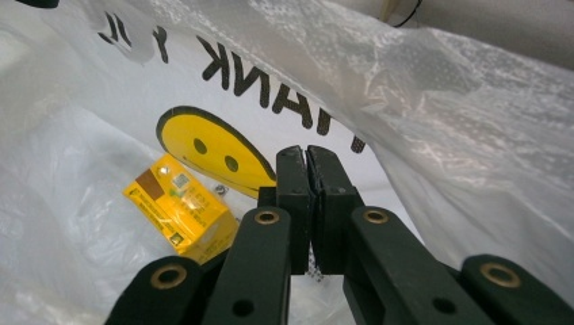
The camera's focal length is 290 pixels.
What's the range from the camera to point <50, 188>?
The estimated depth of point <50, 188> from the camera is 31.6 centimeters.
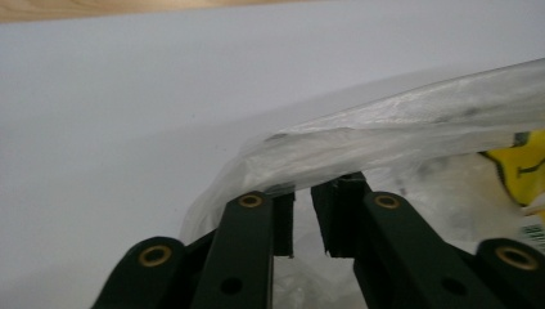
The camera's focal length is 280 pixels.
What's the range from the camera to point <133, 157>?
The estimated depth of point <133, 157> from the camera is 13.6 centimeters.
